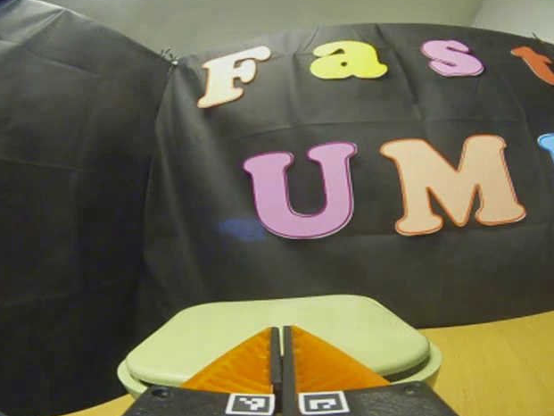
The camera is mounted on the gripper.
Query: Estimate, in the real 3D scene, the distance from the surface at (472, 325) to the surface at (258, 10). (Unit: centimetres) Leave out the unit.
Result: 168.0
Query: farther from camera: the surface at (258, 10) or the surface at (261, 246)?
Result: surface at (258, 10)
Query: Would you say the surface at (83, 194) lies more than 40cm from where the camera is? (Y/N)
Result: Y.
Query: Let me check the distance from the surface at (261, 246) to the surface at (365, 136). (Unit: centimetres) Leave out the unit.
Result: 43.6
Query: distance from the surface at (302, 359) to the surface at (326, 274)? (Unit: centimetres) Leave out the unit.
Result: 62.1
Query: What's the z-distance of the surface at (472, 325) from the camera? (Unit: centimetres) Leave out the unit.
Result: 55.8
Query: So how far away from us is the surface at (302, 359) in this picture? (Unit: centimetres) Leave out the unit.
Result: 10.5
